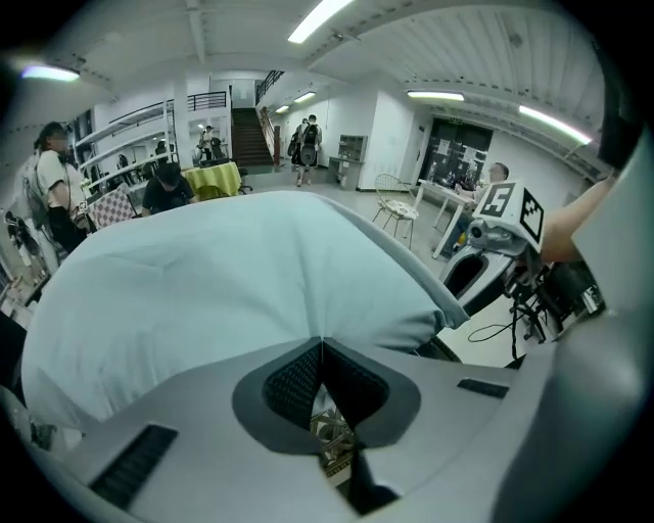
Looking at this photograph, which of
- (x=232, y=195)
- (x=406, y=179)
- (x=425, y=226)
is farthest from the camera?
(x=406, y=179)

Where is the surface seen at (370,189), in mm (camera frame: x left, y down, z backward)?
(-1248, -1903, -3701)

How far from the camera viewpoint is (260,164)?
182.95 inches

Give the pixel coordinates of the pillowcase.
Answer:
[224, 295]

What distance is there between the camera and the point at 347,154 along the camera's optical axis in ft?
11.039

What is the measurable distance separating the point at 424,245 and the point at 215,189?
9.333ft

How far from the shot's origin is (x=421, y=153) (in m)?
3.726

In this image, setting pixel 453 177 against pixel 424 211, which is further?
pixel 424 211

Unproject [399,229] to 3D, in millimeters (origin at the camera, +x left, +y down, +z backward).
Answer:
(-1123, -484, -2100)

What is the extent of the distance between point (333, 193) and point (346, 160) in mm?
934

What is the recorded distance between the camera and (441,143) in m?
3.267

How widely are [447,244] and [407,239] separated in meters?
0.514

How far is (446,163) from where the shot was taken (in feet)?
11.261

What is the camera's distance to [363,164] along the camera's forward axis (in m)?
3.192

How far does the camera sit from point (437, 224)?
2.559 m

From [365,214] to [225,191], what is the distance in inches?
79.84

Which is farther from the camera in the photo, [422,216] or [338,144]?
[338,144]

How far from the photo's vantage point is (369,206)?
2.717 meters
